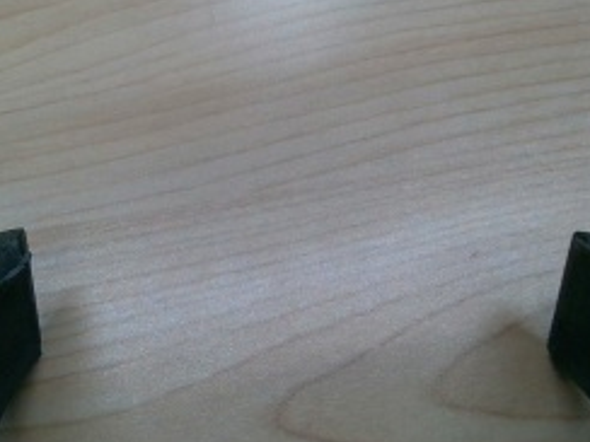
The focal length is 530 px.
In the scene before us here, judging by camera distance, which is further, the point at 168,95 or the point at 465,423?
the point at 168,95

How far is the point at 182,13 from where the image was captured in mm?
131

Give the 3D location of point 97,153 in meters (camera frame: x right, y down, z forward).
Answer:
(-0.043, -0.015, 0.111)

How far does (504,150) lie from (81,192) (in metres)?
0.091

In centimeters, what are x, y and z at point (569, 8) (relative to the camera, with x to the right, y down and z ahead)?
(6.8, -5.3, 14.1)

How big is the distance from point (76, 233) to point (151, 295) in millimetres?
21

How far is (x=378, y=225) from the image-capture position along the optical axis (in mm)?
108

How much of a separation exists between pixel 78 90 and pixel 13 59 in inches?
0.78

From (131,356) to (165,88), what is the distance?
0.062 m

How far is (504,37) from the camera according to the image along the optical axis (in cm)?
13.5

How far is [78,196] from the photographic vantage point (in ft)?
0.346

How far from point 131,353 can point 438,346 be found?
0.056 m

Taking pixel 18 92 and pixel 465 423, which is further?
pixel 18 92

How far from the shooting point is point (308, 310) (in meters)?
0.099

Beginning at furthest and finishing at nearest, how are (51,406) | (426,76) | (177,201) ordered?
(426,76) → (177,201) → (51,406)

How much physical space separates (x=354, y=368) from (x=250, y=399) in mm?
19

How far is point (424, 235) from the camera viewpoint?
0.355 ft

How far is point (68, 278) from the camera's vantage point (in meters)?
0.097

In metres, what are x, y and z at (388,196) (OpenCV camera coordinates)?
(0.019, -0.005, 0.112)

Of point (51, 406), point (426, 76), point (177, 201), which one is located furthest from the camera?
point (426, 76)

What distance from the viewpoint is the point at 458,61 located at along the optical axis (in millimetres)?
130

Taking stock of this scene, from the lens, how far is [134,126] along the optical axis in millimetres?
114

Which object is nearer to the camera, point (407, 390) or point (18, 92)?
point (407, 390)
